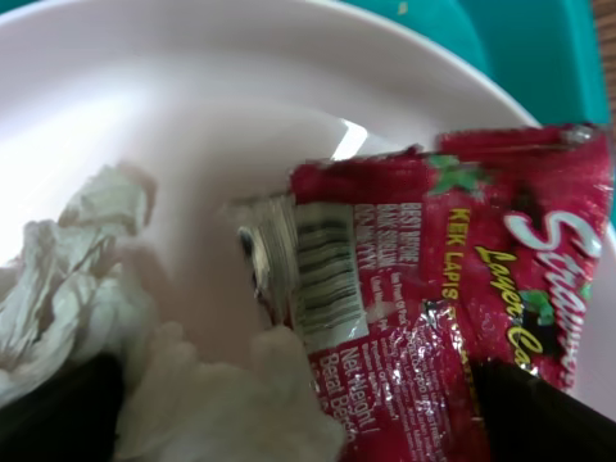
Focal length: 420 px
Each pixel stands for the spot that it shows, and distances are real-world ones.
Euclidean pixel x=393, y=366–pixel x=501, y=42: 8 centimeters.
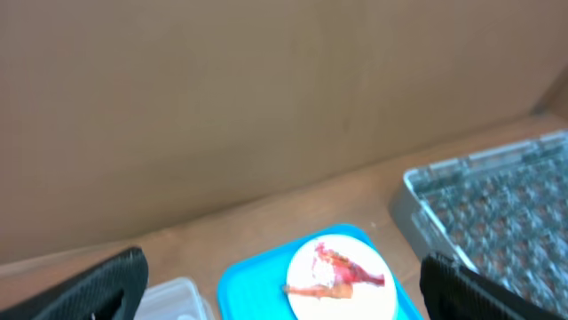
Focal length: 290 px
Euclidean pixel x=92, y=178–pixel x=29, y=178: 8 centimeters.
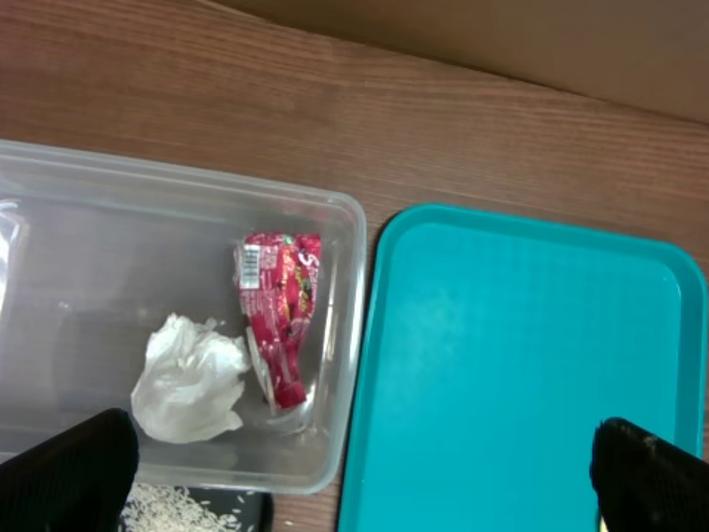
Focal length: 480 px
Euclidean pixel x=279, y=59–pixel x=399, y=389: 31 centimeters.
